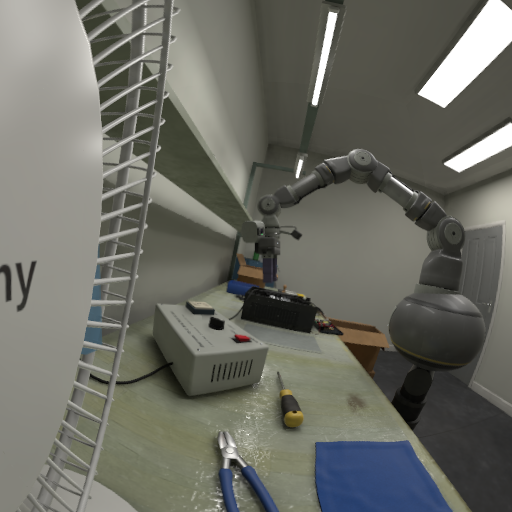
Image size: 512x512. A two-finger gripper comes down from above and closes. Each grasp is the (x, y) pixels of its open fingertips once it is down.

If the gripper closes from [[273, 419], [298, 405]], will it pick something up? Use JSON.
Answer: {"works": true}

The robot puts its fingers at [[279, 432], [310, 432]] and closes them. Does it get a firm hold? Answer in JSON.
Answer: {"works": false, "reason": "misses"}

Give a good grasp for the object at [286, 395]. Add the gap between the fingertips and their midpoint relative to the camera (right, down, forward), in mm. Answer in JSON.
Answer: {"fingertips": [[269, 412], [305, 412]], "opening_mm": 72, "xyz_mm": [58, 284, 331]}

